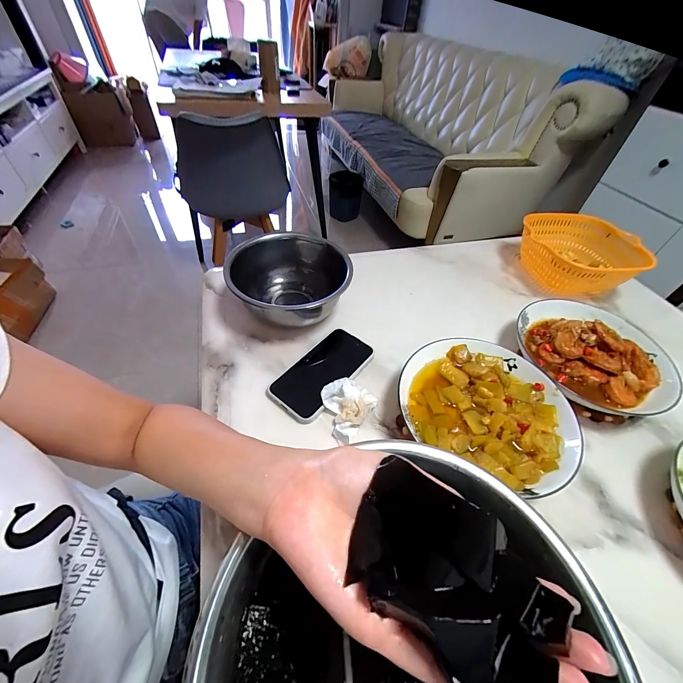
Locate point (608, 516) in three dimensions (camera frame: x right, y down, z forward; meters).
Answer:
(0.278, 0.182, 0.321)

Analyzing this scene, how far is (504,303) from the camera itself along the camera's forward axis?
54.2cm

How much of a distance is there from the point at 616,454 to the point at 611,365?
0.381 ft

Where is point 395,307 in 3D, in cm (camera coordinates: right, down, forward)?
(9.3, -5.9, 53.3)

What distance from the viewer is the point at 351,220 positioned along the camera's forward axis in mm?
2276

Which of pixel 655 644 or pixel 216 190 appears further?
pixel 216 190

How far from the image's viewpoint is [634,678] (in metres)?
0.18

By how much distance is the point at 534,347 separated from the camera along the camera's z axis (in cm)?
44.4

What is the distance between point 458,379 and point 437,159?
196.0cm

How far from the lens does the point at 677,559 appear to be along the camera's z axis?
295 millimetres

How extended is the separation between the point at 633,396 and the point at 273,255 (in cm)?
53.5

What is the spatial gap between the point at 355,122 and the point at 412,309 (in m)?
2.53

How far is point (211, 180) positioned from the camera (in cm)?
114.8

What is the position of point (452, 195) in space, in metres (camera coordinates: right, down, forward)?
(0.550, -0.720, 1.522)

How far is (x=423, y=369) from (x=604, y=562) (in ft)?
0.82

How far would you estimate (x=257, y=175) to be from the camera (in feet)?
3.82

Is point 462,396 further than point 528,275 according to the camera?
No

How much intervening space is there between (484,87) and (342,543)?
2164 millimetres

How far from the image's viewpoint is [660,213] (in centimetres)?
109.1

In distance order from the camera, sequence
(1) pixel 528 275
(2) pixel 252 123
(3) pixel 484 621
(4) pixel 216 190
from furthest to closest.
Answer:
1. (4) pixel 216 190
2. (2) pixel 252 123
3. (1) pixel 528 275
4. (3) pixel 484 621

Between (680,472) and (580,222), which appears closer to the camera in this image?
(680,472)

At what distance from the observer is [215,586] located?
0.19m

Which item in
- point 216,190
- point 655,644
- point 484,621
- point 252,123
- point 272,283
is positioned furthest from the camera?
point 216,190
